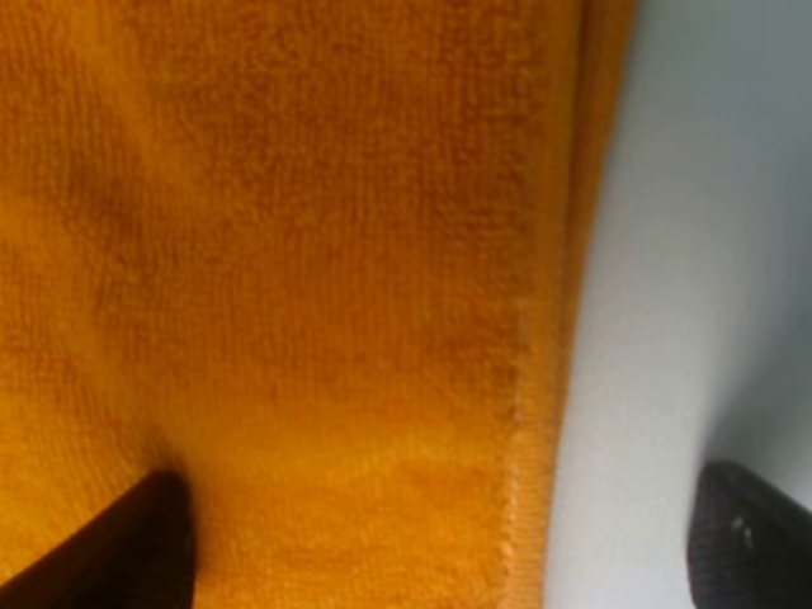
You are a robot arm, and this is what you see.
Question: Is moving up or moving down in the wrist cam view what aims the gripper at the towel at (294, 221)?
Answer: up

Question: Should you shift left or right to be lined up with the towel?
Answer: left

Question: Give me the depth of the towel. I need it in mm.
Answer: 101 mm

